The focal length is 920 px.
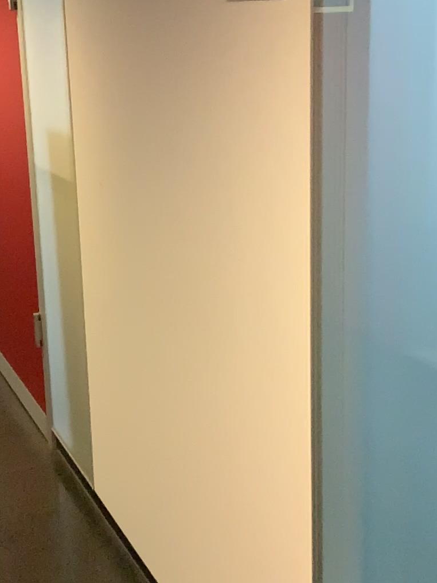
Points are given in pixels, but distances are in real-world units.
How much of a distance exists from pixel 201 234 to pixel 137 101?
0.41m

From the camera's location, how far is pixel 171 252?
6.42ft

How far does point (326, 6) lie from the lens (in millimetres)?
1326

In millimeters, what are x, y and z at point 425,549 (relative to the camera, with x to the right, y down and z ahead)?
(318, 395, 1450)

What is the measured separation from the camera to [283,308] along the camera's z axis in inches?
60.7

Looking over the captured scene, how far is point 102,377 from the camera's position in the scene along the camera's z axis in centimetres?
258

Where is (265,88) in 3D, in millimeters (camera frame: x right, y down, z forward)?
(78, -331, 1479)

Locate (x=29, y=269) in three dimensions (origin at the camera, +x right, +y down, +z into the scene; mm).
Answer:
(-648, -76, 3130)

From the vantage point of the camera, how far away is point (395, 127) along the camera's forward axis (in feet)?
4.50

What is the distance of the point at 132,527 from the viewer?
99.3 inches

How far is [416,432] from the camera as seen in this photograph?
1.43 m

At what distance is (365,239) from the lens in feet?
4.71

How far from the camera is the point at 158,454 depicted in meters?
2.23
